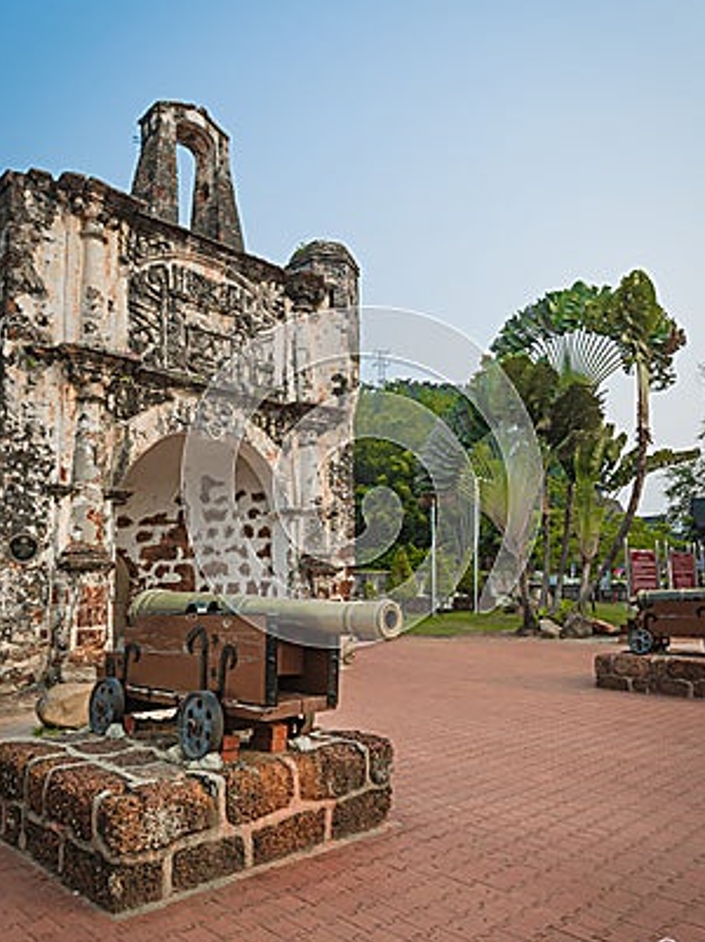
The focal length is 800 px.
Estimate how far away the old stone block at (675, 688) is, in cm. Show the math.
Opposite edges: (651, 683), (694, 688)
True size: about 49.1 cm
Apparent size = sqrt((694 - 651)^2 + (688 - 683)^2) = 43 px
Distance from the camera = focal length * true size / apparent size = 800 * 49.1 / 43 = 913.5 cm
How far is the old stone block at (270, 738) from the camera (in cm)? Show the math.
Opposite edges: (250, 737), (289, 737)
True size: about 19.5 cm
Apparent size = 289 - 250 = 39 px
Distance from the camera = focal length * true size / apparent size = 800 * 19.5 / 39 = 400.0 cm
